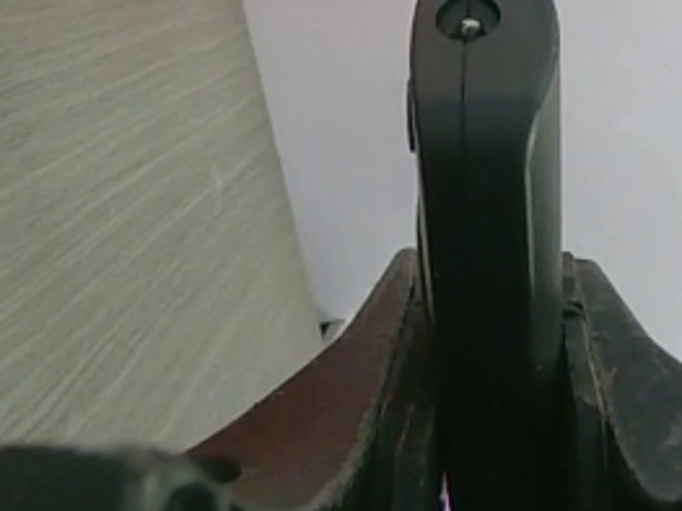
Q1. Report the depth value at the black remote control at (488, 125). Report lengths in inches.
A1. ~3.4 inches

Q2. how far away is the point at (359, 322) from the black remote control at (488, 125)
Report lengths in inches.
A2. ~1.4 inches

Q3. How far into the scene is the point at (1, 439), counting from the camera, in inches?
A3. ~13.1 inches

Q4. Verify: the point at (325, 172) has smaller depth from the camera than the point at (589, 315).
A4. no

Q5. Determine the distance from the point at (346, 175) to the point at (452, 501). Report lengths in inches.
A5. ~25.1 inches

